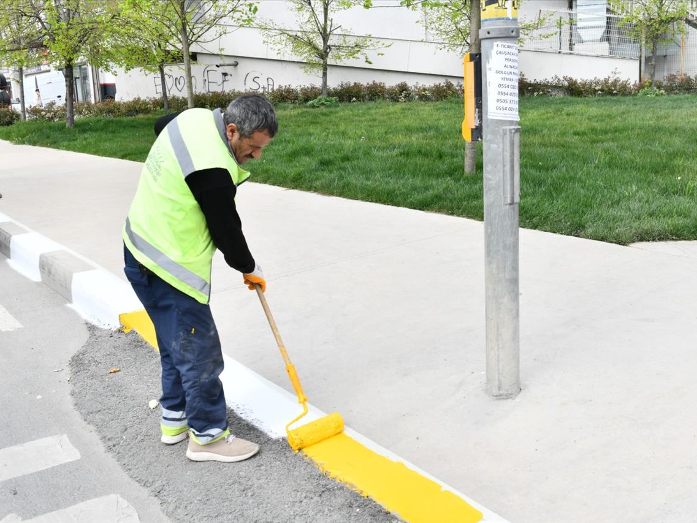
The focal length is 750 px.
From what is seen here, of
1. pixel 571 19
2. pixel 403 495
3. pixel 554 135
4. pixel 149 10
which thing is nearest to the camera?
pixel 403 495

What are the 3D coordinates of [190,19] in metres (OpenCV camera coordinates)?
(-3.44, -5.29, 16.53)

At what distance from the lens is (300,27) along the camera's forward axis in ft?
77.4

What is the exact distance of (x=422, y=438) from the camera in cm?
324

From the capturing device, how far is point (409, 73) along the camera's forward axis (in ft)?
82.5

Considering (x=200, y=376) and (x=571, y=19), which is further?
(x=571, y=19)

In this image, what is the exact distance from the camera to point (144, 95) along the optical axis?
86.9 ft

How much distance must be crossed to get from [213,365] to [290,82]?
23.5 m

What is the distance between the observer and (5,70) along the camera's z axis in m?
36.5

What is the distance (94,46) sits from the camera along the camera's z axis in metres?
18.4

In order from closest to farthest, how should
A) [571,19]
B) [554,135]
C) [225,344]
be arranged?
[225,344] < [554,135] < [571,19]

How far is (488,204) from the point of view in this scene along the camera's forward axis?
3316mm

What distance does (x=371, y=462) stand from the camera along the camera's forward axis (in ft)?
10.0

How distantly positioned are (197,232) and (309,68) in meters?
22.2

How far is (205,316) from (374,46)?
22487 mm

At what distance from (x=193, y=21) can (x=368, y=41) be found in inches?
238

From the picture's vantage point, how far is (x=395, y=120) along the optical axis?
14385 mm

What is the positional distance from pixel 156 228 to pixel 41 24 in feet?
57.2

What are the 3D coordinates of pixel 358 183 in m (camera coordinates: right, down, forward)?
(0.12, -0.89, 8.57)

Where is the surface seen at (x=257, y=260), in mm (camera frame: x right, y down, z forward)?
(-740, -10, 6166)

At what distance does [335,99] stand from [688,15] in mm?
11152

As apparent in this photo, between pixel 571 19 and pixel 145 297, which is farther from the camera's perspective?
pixel 571 19

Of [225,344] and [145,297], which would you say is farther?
[225,344]
